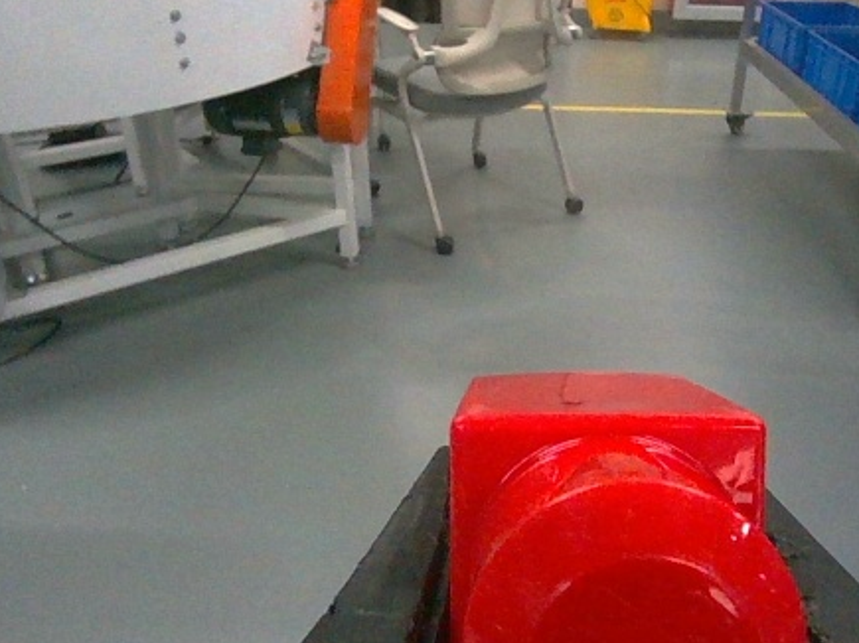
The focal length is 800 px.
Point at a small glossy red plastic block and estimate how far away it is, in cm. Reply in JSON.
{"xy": [628, 618], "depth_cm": 6.1}
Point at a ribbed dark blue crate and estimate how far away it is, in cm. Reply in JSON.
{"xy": [840, 54], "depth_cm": 232.5}
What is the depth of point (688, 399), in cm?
8.1
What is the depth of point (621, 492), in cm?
6.4
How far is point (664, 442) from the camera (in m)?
0.074
